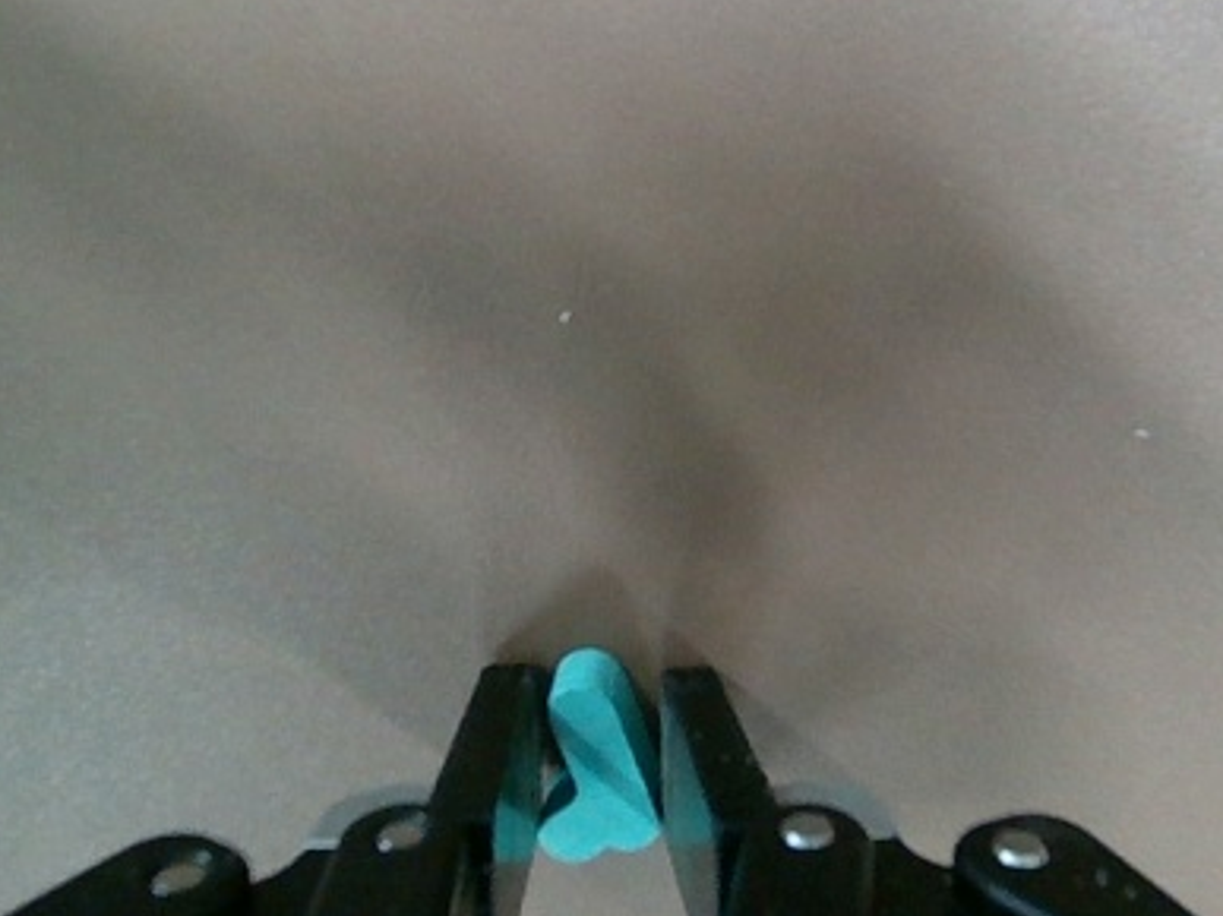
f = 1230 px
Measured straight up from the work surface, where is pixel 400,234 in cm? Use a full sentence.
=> Relative to the work surface, the height of pixel 400,234 is 0 centimetres.
